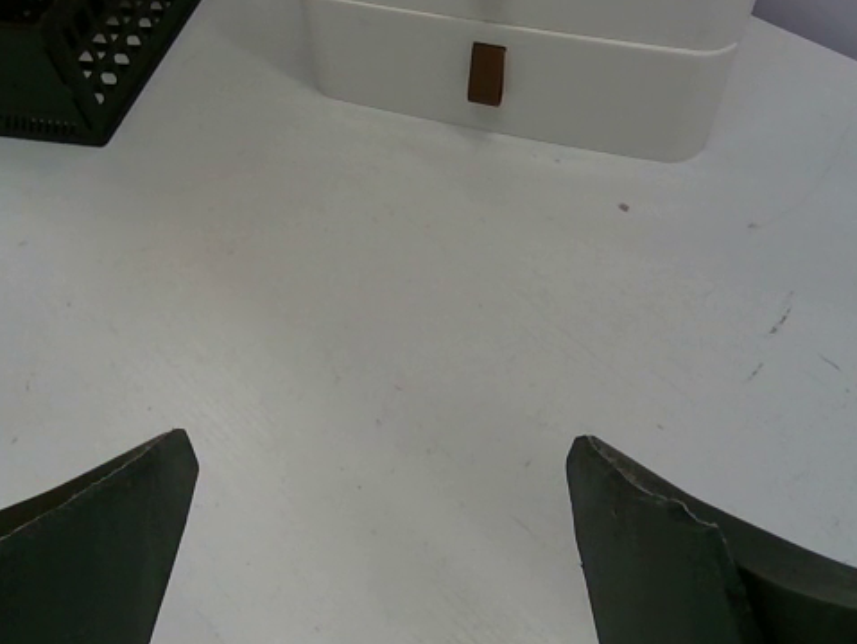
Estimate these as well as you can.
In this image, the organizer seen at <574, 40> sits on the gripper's right.
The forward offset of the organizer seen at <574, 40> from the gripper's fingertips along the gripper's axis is 31.1 cm.
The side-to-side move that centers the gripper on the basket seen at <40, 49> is 22.1 cm to the left.
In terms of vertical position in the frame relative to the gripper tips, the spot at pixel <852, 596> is further down.
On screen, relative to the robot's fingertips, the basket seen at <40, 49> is higher.
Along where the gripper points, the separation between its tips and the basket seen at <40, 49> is 33.8 cm.
